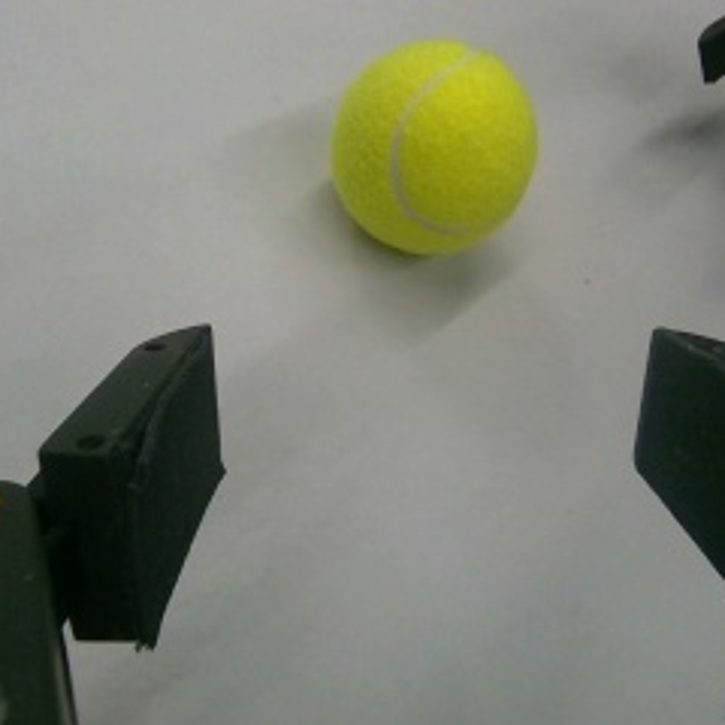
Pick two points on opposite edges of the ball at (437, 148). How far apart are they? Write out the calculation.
Real span ~ 6.1 cm
Edges: (333, 148), (536, 148)
Apparent span = 536 - 333 = 203 px
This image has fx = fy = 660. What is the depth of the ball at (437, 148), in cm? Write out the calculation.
Distance from the camera = focal length * real span / apparent span = 660 * 6.1 / 203 = 19.8 cm
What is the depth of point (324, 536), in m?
0.177
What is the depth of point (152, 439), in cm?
7.4
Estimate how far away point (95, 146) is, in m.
0.216
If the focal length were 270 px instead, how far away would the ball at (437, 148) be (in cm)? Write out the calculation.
Distance from the camera = focal length * real span / apparent span = 270 * 6.1 / 203 = 8.1 cm
